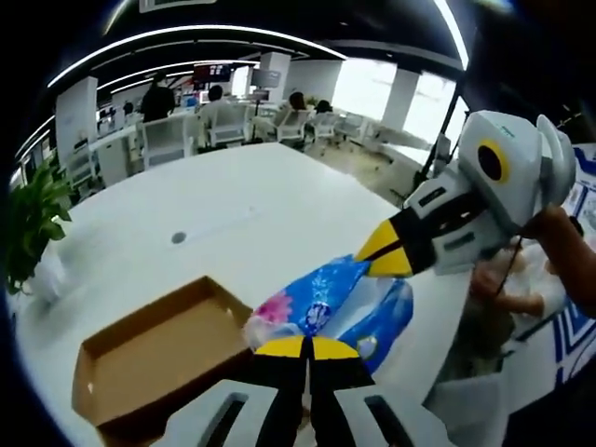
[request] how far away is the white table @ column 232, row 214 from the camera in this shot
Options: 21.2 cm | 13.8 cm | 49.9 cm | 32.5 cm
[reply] 49.9 cm
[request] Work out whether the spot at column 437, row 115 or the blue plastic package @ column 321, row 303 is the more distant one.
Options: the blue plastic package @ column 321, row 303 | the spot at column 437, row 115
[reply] the spot at column 437, row 115
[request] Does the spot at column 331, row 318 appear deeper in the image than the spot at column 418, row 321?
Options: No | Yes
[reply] No
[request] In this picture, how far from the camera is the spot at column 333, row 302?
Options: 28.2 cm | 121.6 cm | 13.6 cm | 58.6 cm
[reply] 13.6 cm
